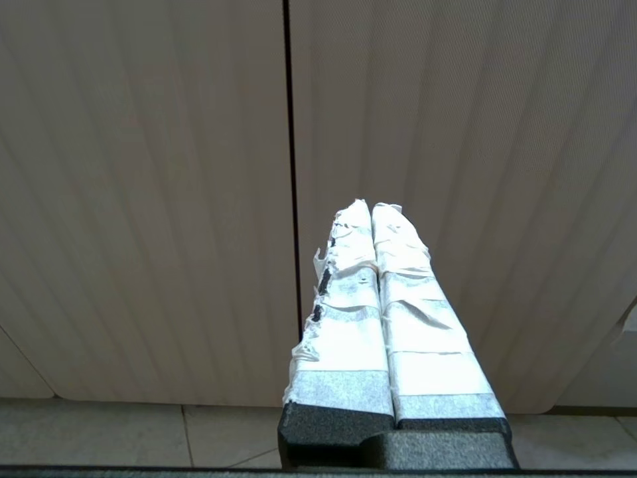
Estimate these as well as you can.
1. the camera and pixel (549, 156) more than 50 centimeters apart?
no
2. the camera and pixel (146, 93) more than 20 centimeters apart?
yes
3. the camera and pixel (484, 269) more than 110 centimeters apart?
no
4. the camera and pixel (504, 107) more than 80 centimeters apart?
no
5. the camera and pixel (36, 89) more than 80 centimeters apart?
no
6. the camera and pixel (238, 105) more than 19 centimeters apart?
yes
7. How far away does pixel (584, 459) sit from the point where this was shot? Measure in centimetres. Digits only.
68.8
